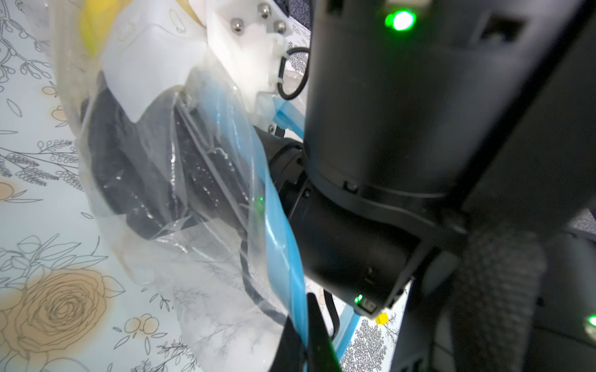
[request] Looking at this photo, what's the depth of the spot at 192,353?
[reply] About 151 mm.
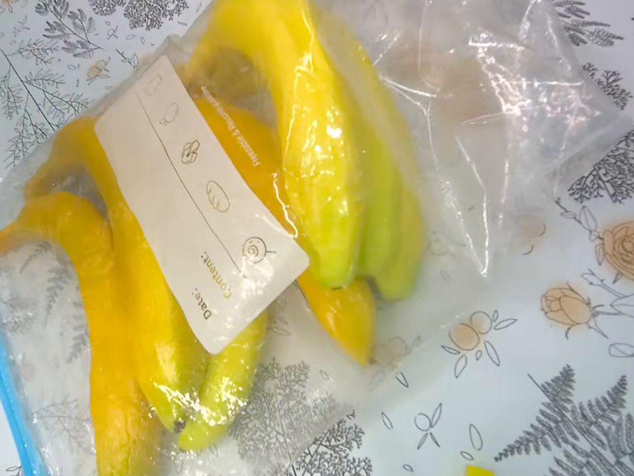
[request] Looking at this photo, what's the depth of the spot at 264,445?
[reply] About 216 mm.
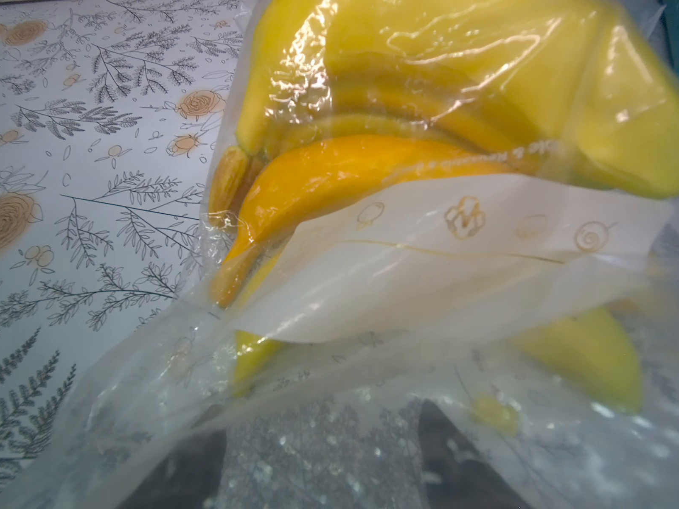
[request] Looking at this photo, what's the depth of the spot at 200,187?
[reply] About 176 mm.
